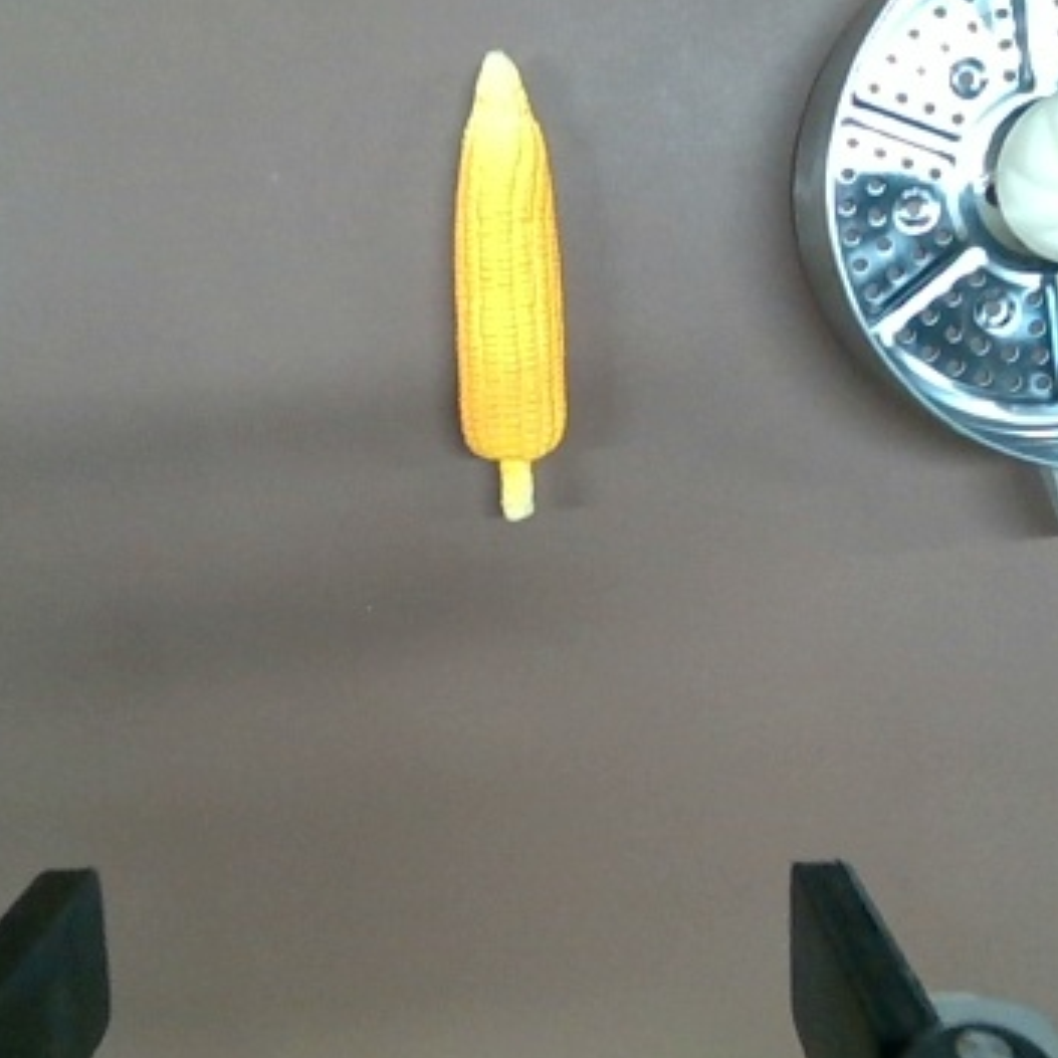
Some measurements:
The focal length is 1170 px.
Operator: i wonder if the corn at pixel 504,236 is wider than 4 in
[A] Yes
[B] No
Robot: B
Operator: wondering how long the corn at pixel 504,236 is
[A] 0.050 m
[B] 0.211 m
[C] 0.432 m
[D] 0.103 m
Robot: B
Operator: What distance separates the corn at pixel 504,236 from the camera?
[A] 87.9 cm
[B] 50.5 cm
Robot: B
